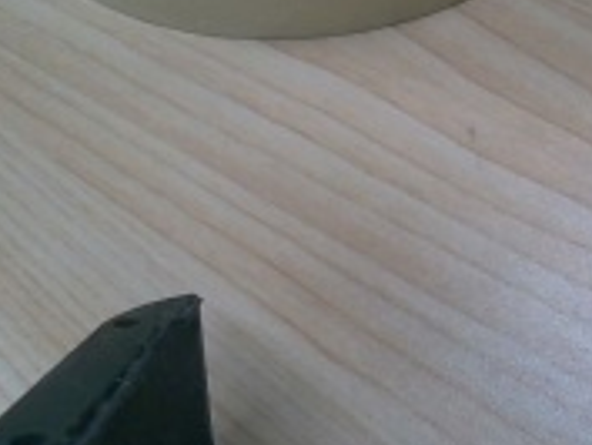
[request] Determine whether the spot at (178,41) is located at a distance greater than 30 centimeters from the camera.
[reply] Nope
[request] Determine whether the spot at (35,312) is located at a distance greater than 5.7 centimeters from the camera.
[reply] Yep
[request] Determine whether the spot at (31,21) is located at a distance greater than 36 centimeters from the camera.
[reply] Nope
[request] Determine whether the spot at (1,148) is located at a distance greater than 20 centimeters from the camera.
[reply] Nope
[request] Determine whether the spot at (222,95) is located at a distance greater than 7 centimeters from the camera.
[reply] Yep
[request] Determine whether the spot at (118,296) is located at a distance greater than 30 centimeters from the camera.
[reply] Nope
